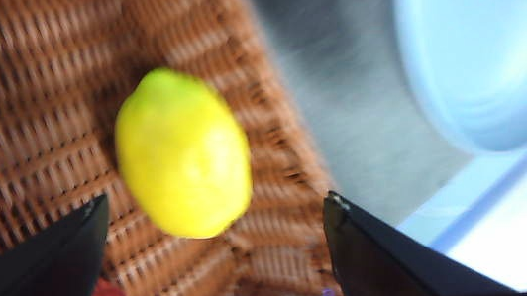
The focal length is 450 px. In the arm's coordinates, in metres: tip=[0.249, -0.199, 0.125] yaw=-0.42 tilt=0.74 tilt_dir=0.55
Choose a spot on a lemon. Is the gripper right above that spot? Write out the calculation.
Lemon: pixel (182, 153)
Where the gripper would land: (149, 212)
Offset right in the image: about 0.008 m
Offset up in the image: about 0.022 m
Image right, in the arm's axes = (cos(yaw), sin(yaw)) = (cos(-0.42), sin(-0.42)) = (0.913, -0.408)
Image up, in the arm's axes = (-sin(yaw), cos(yaw)) = (0.408, 0.913)
Move = offset right * image right + offset up * image up = 0.008 * (0.913, -0.408) + 0.022 * (0.408, 0.913) = (0.016, 0.017) m
New position = tip + move = (0.249, -0.199) + (0.016, 0.017) = (0.265, -0.182) m
Length of the move = sqrt(0.016^2 + 0.017^2) = 0.023 m
Lined up (within 0.02 m)? 0.023 >= 0.02, so no
